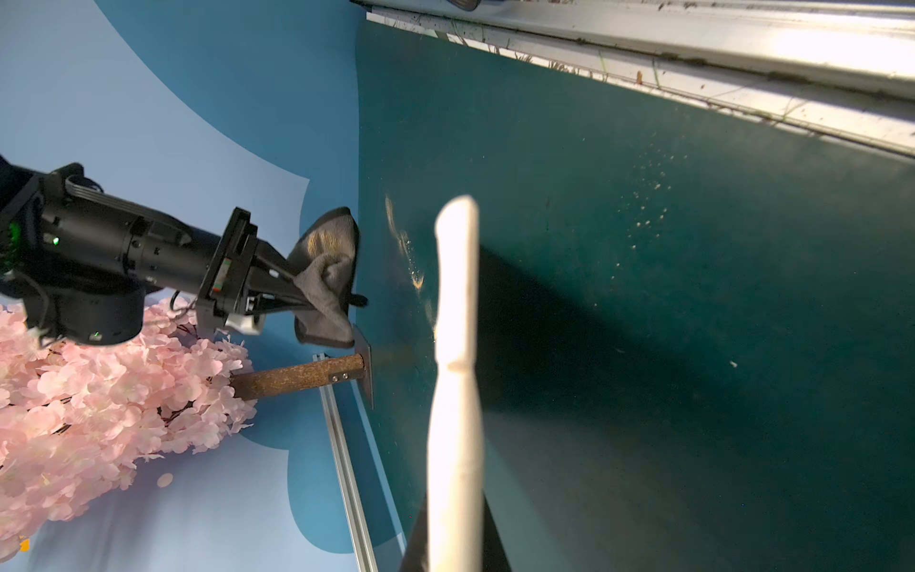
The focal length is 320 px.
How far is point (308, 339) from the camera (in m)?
0.329
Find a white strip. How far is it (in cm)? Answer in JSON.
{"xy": [767, 98], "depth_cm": 10.6}
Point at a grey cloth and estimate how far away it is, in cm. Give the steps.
Pixel: (322, 257)
Endpoints: (296, 275), (353, 278)
Size in pixels = √((353 − 296)² + (278 − 275)²) = 57 px
True size ≈ 5.4 cm
Depth = focal length × true size / size in pixels = 320 × 5.4 / 57 = 30.3 cm
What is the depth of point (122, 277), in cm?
26.2
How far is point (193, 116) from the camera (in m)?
0.453
